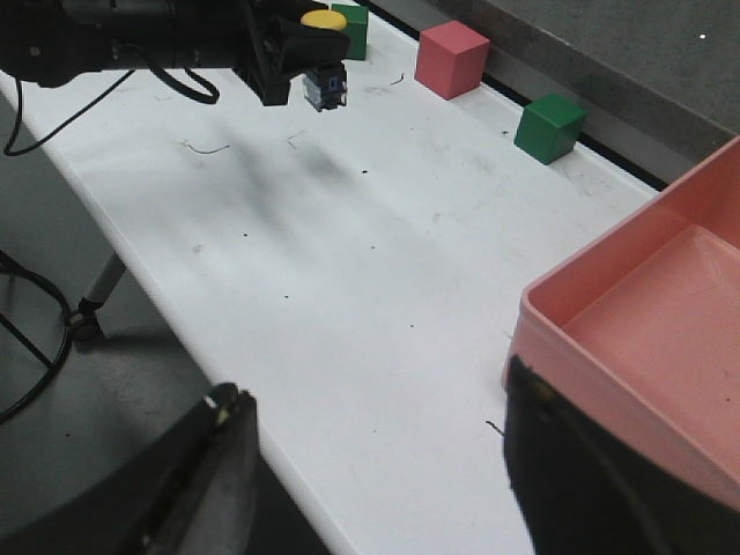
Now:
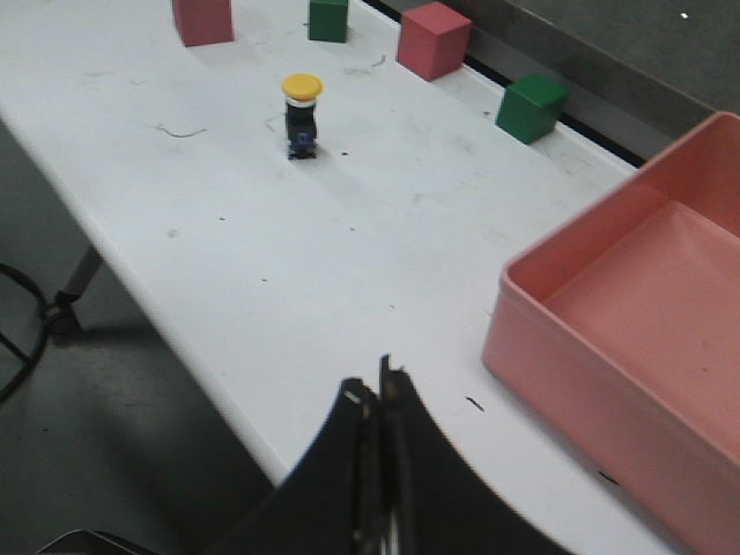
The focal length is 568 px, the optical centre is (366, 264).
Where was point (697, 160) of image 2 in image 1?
[717, 182]
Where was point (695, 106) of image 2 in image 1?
[715, 130]
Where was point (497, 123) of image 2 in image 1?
[516, 142]
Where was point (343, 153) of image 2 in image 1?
[363, 171]
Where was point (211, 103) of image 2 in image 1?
[234, 122]
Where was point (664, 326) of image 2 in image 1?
[683, 349]
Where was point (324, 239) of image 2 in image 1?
[344, 258]
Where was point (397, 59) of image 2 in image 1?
[416, 77]
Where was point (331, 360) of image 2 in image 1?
[351, 379]
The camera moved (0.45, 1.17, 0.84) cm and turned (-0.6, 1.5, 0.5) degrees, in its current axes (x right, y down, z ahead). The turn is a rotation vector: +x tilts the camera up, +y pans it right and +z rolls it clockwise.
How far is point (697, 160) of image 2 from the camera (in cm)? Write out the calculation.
In image 1: (717, 182)
Lens distortion: small
Without the rotation = (717, 182) rotated by (0.6, -1.5, -0.5) degrees = (697, 174)
Shift in y = 174 - 160 = 14 px
Pixels from centre = 174 - 264 = -90 px
Depth = (focal length × move down - pixels from centre × move ahead) / shift = (568 × 1.17 - (-90) × 0.84) / 14 = (664.56 - (-75.6)) / 14 = 740.16 / 14 = 52.9 cm
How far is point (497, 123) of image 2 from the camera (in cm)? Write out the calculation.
In image 1: (516, 142)
Lens distortion: small
Without the rotation = (516, 142) rotated by (0.6, -1.5, -0.5) degrees = (499, 135)
Shift in y = 135 - 123 = 12 px
Pixels from centre = 135 - 264 = -129 px
Depth = (focal length × move down - pixels from centre × move ahead) / shift = (568 × 1.17 - (-129) × 0.84) / 12 = (664.56 - (-108.36)) / 12 = 772.92 / 12 = 64.4 cm
